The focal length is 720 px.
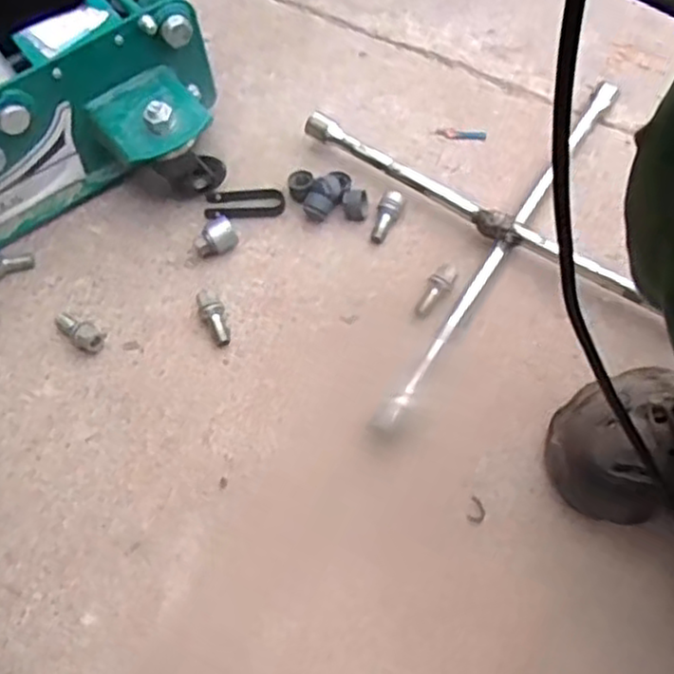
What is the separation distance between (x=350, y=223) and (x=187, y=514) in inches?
11.83

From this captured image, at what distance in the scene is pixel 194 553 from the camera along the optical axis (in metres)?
0.54

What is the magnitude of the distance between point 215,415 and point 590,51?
560 mm

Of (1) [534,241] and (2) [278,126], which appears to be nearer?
(1) [534,241]

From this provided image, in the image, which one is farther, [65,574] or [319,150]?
[319,150]

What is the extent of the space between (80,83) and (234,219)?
0.17m

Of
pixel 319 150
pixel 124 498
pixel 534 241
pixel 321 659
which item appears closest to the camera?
pixel 321 659

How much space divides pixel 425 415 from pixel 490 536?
10.8 cm

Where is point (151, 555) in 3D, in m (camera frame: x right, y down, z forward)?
(-0.141, 0.166, 0.542)

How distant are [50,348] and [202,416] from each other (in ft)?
0.49

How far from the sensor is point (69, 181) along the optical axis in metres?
0.67

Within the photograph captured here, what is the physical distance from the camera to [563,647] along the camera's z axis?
0.50 m

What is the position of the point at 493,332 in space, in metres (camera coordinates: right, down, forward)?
(0.135, -0.004, 0.617)

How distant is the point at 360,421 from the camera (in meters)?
0.59

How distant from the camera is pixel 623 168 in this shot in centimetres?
71.3

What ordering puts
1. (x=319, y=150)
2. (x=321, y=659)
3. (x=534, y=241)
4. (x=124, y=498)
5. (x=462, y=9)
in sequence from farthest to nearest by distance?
(x=462, y=9)
(x=319, y=150)
(x=534, y=241)
(x=124, y=498)
(x=321, y=659)

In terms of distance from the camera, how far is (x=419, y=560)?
1.755 ft

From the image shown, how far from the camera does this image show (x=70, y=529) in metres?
0.56

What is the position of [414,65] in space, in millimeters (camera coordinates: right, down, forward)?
(83, -290, 764)

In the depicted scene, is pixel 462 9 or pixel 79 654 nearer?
pixel 79 654

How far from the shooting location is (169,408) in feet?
1.94

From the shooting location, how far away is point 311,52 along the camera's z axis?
77.9 centimetres

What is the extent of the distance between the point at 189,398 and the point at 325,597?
0.19 metres
